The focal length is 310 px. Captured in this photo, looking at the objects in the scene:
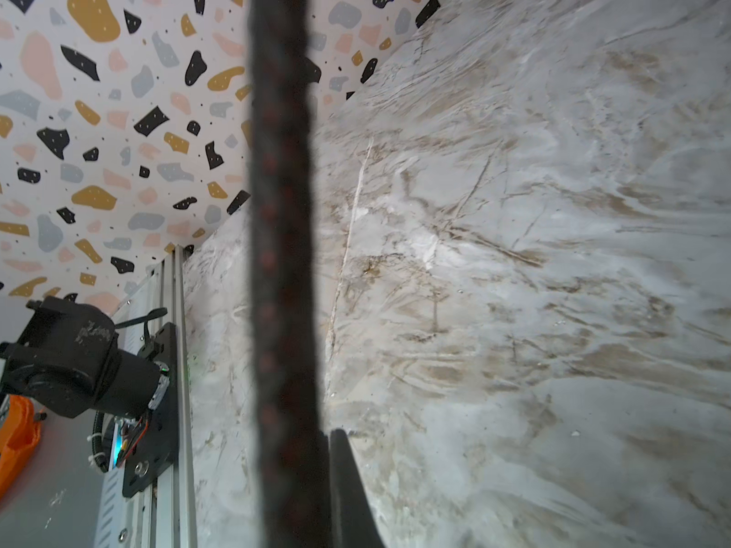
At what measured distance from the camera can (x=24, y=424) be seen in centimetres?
43.8

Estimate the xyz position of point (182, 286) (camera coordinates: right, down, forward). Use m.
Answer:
(-0.310, 0.020, 0.482)

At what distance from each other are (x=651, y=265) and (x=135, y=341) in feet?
1.961

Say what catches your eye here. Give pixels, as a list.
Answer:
- cable (282,238)

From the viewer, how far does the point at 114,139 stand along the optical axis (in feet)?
1.497

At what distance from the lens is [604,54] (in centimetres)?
30.5

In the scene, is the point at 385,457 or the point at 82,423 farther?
the point at 82,423

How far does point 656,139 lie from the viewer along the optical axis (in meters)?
0.240

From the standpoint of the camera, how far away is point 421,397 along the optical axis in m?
0.217

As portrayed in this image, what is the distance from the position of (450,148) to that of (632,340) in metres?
0.228

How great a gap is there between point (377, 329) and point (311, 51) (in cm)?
51.1

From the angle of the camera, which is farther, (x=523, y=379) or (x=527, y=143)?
(x=527, y=143)

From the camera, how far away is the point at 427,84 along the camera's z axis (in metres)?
0.431

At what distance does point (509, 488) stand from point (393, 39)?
0.679 m

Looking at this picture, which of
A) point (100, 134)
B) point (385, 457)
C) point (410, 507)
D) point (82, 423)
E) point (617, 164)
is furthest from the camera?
point (100, 134)

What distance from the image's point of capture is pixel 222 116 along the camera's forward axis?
1.695 ft

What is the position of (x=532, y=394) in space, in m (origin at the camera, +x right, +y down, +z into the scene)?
(0.095, 0.065, 0.191)

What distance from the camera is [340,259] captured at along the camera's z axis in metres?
0.329
